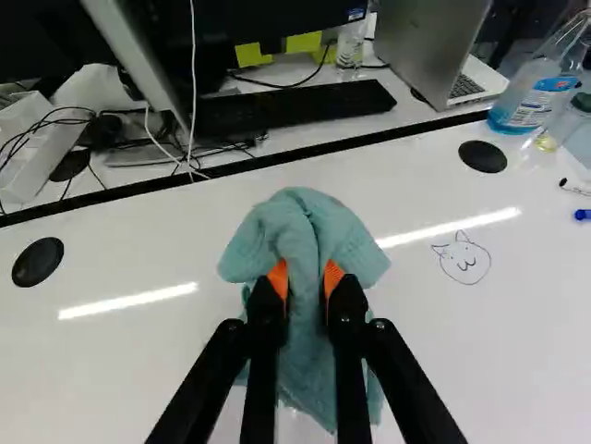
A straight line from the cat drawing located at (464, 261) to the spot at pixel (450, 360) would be 0.14 m long.
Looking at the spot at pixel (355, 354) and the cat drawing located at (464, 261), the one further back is the cat drawing located at (464, 261).
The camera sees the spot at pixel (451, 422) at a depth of 0.08 m.
